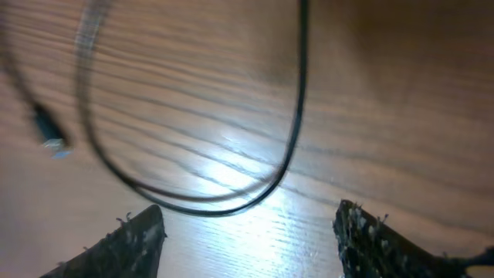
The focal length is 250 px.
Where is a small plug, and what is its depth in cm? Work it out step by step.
Location: (55, 140)
Edge pixels: (34, 111), (65, 155)
Size in the image = √((65 - 34)² + (155 - 111)²) = 54 px
Actual size ≈ 4.3 cm
Distance from the camera = focal length · actual size / size in the image = 250 · 4.3 / 54 = 19.9 cm
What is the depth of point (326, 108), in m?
0.153
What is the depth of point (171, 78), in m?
0.169
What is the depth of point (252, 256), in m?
0.200
